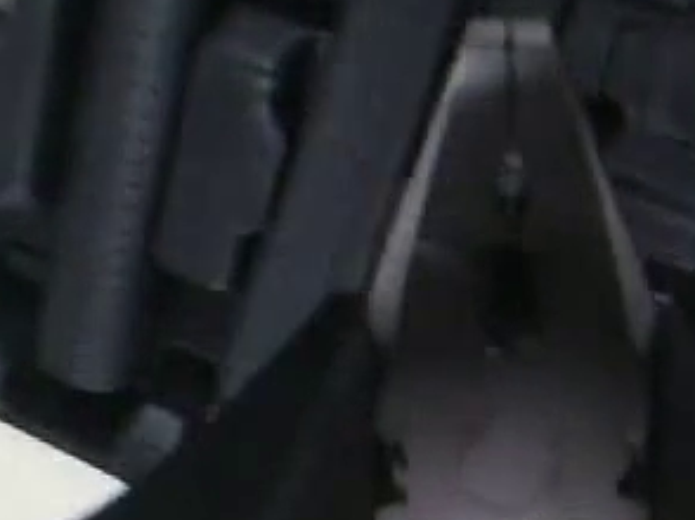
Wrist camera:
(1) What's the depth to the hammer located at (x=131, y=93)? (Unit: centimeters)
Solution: 22.7cm.
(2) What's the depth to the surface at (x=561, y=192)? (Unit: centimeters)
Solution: 10.4cm.
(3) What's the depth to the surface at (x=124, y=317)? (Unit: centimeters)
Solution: 25.6cm.
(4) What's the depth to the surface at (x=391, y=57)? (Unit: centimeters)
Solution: 20.0cm.
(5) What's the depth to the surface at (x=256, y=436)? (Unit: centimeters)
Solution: 8.9cm.
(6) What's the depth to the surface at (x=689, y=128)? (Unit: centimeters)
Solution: 20.9cm.
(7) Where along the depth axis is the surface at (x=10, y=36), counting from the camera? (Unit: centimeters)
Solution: 23.1cm.
